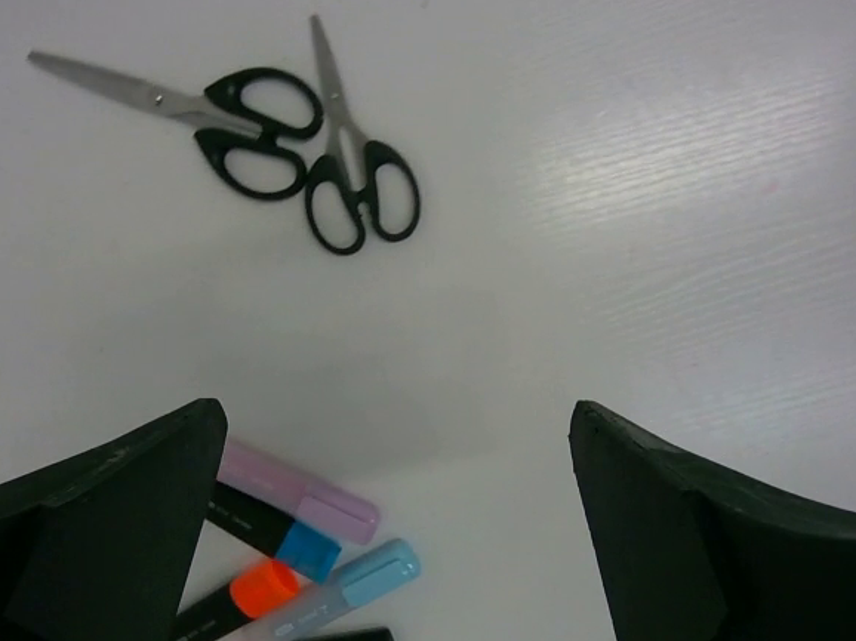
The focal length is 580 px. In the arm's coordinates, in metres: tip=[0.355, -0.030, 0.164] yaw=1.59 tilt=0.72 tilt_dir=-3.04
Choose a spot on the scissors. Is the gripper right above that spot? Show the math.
Scissors: pixel (375, 154)
Spot straight below the gripper: (431, 325)
Gap right in the image ~ -0.026 m
Gap up in the image ~ 0.088 m
Image right, in the arm's axes = (cos(yaw), sin(yaw)) = (cos(1.59), sin(1.59)) = (-0.019, 1.000)
Image up, in the arm's axes = (-sin(yaw), cos(yaw)) = (-1.000, -0.019)
Move = gap right * image right + gap up * image up = -0.026 * (-0.019, 1.000) + 0.088 * (-1.000, -0.019) = (-0.088, -0.028) m
Target = tip + move = (0.355, -0.030) + (-0.088, -0.028) = (0.267, -0.058) m
Length of the move = sqrt((-0.088)**2 + (-0.028)**2) = 0.092 m
Lined up (within 0.02 m)? 0.092 >= 0.02, so no
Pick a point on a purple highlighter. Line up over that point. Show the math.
Purple highlighter: pixel (313, 501)
Spot straight below the gripper: (431, 325)
Gap right in the image ~ -0.065 m
Gap up in the image ~ -0.096 m
Image right, in the arm's axes = (cos(yaw), sin(yaw)) = (cos(1.59), sin(1.59)) = (-0.019, 1.000)
Image up, in the arm's axes = (-sin(yaw), cos(yaw)) = (-1.000, -0.019)
Move = gap right * image right + gap up * image up = -0.065 * (-0.019, 1.000) + (-0.096) * (-1.000, -0.019) = (0.097, -0.063) m
Target = tip + move = (0.355, -0.030) + (0.097, -0.063) = (0.452, -0.093) m
Length of the move = sqrt(0.097**2 + (-0.063)**2) = 0.116 m
Lined up before the move (within 0.02 m)? 0.116 >= 0.02, so no
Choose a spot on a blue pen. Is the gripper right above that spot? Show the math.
Blue pen: pixel (375, 575)
Spot straight below the gripper: (431, 325)
Gap right in the image ~ -0.031 m
Gap up in the image ~ -0.140 m
Image right, in the arm's axes = (cos(yaw), sin(yaw)) = (cos(1.59), sin(1.59)) = (-0.019, 1.000)
Image up, in the arm's axes = (-sin(yaw), cos(yaw)) = (-1.000, -0.019)
Move = gap right * image right + gap up * image up = -0.031 * (-0.019, 1.000) + (-0.140) * (-1.000, -0.019) = (0.141, -0.028) m
Target = tip + move = (0.355, -0.030) + (0.141, -0.028) = (0.496, -0.058) m
Length of the move = sqrt(0.141**2 + (-0.028)**2) = 0.144 m
Lined up (within 0.02 m)? 0.144 >= 0.02, so no
